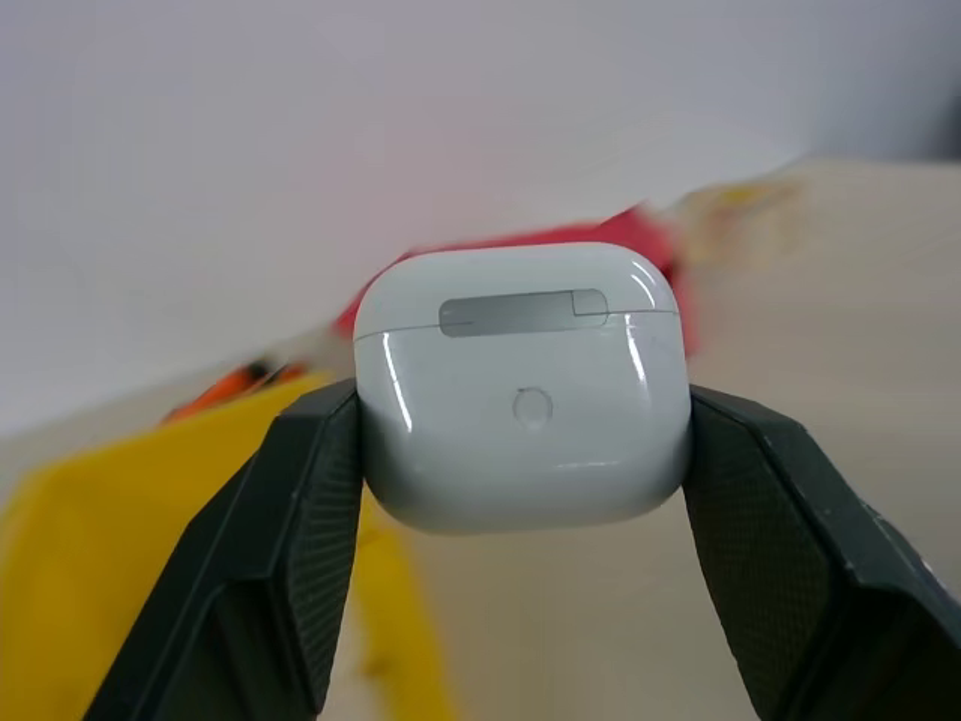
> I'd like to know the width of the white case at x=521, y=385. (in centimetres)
Something like 5.1 centimetres.
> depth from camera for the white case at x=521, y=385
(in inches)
That's 3.5 inches.
